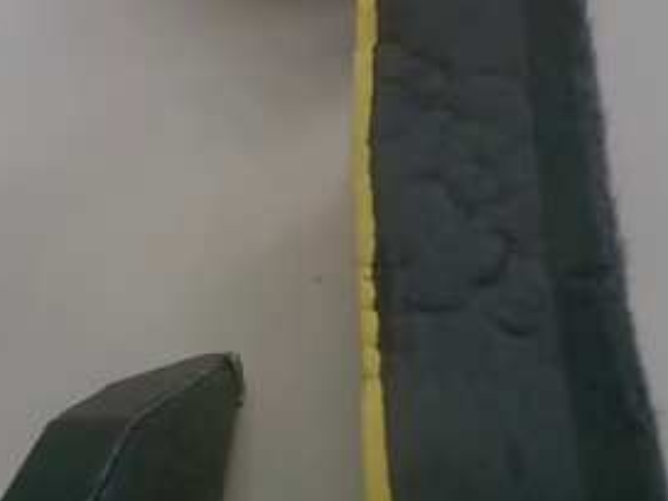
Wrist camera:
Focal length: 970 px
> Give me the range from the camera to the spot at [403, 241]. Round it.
about 9 centimetres
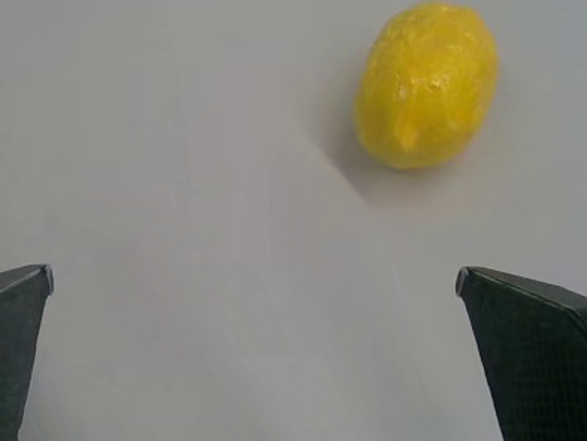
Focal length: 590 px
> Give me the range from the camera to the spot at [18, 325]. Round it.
about 8 centimetres
